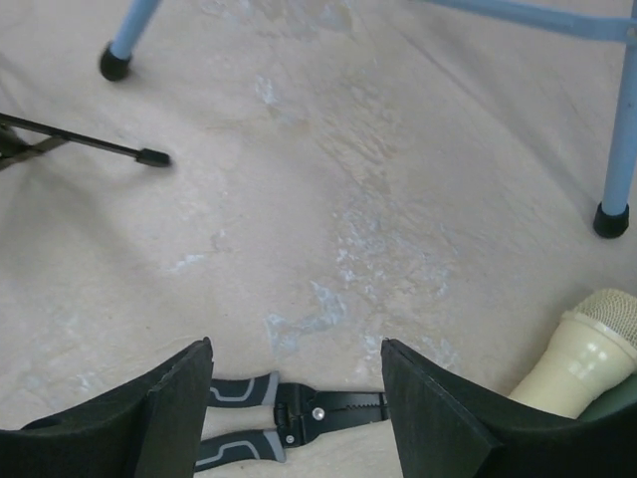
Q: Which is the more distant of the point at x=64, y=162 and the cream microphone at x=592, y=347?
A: the point at x=64, y=162
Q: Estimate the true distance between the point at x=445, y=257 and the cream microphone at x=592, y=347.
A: 10.0 centimetres
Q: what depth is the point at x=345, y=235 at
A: 30.1 centimetres
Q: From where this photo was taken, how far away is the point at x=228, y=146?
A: 30.6 centimetres
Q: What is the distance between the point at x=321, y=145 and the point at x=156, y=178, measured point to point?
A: 11.9 centimetres
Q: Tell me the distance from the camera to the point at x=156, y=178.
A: 30.0 centimetres
